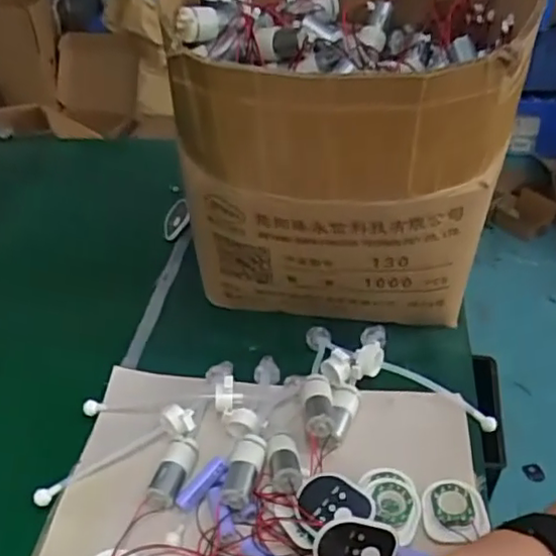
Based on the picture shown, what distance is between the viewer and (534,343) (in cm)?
179.7

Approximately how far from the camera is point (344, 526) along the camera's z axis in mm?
437

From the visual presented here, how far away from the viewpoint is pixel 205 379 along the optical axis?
618mm

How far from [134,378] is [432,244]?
1.006ft

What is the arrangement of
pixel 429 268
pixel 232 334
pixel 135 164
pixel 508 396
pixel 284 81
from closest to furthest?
pixel 284 81 < pixel 429 268 < pixel 232 334 < pixel 135 164 < pixel 508 396

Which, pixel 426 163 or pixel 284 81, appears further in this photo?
pixel 426 163

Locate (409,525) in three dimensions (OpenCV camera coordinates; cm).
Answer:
(10.1, 19.0, 47.9)

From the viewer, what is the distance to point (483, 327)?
1863 millimetres

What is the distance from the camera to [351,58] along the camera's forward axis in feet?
1.868

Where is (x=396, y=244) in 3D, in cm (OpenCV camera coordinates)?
(10.5, -2.8, 58.7)

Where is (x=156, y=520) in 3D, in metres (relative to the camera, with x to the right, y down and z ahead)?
(-0.095, 0.190, 0.492)

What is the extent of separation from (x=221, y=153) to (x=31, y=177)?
0.627 meters

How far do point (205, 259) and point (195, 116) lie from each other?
177 millimetres

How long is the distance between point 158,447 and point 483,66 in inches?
15.55

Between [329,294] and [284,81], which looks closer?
[284,81]

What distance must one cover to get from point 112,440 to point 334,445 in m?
0.199

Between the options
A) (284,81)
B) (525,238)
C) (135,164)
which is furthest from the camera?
(525,238)

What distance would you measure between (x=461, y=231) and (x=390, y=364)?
0.448ft

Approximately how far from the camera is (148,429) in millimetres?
587

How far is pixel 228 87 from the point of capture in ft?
1.619

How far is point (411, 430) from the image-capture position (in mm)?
576

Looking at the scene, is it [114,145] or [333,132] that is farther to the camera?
[114,145]

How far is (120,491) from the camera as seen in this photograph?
0.528 meters
